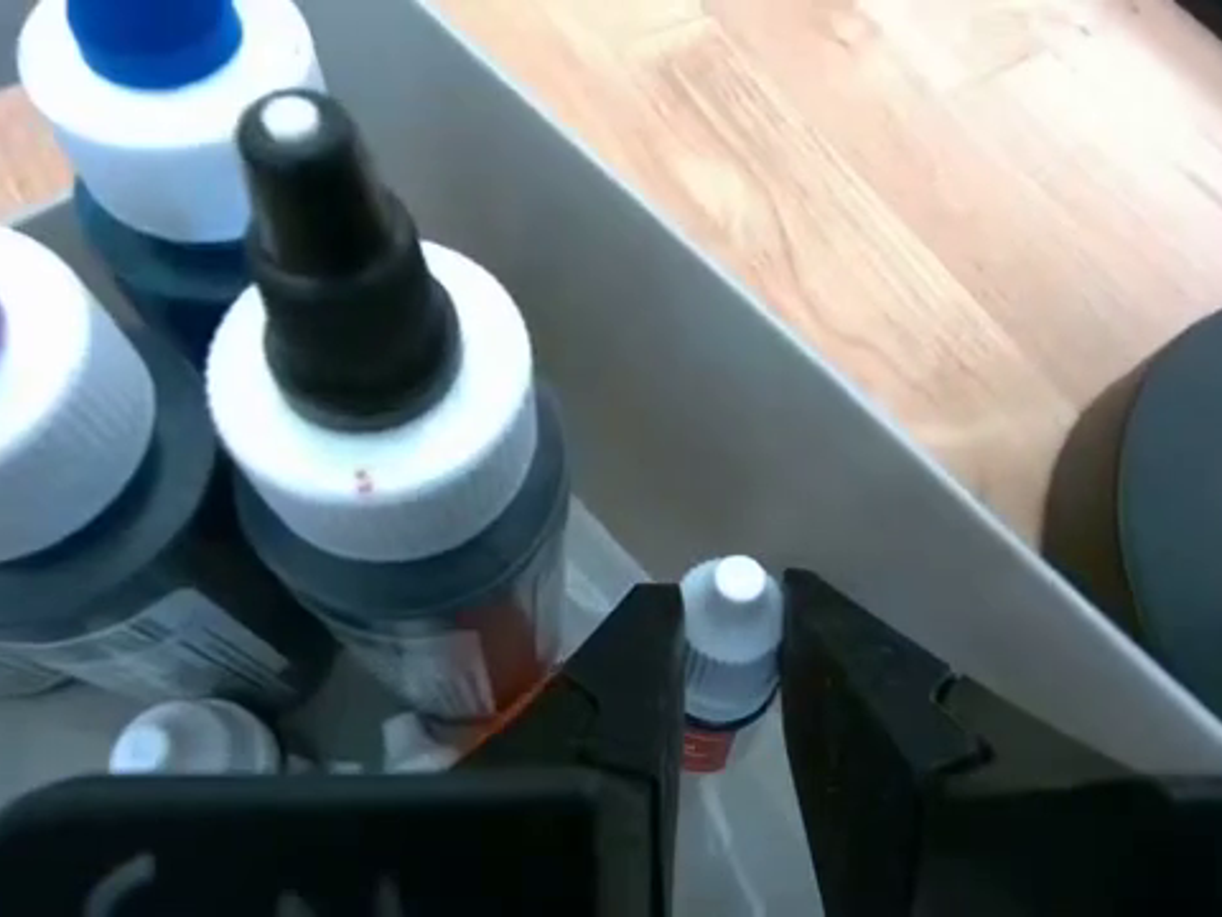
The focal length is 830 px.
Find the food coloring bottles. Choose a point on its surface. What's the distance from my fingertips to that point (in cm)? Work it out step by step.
Where the fingertips would meet: pixel (728, 601), depth: about 10.9 cm
Food coloring bottles: pixel (350, 383), depth: about 6.5 cm
Forward = object depth - fingertip depth = 6.5 - 10.9 = -4.4 cm
Right of the fingertips: about -3.4 cm
Down from the fingertips: about -2.5 cm
Distance = sqrt(forward^2 + right^2 + down^2) = sqrt((-4.4)^2 + (-3.4)^2 + (-2.5)^2) = 6.1 cm
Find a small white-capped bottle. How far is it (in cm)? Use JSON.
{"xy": [726, 612], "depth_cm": 9.8}
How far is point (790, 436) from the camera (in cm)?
11.3
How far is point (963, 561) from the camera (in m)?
0.102
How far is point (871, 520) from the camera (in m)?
0.110
